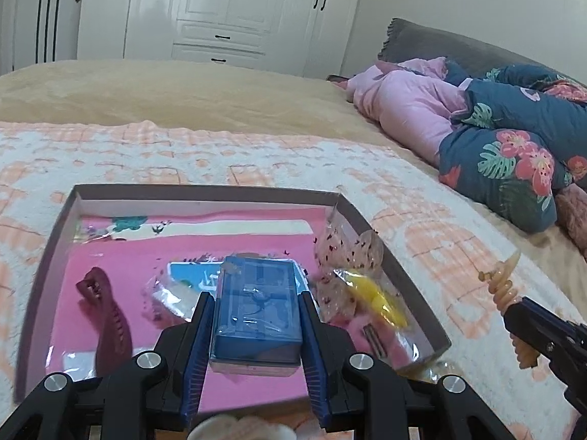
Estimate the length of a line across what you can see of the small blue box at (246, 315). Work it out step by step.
Physical span ≈ 2.9 cm
Edges: (214, 312), (300, 321)
Span in the image = √((300 − 214)² + (321 − 312)²) = 86 px
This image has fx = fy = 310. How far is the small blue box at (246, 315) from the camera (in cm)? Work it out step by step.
Depth = focal length × physical span ÷ span in the image = 310 × 2.9 ÷ 86 = 10.5 cm
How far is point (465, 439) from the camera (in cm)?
4.3
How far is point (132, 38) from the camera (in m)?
2.04
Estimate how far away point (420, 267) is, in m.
0.34
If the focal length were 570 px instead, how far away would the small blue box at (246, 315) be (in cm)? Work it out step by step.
Depth = focal length × physical span ÷ span in the image = 570 × 2.9 ÷ 86 = 19.2 cm
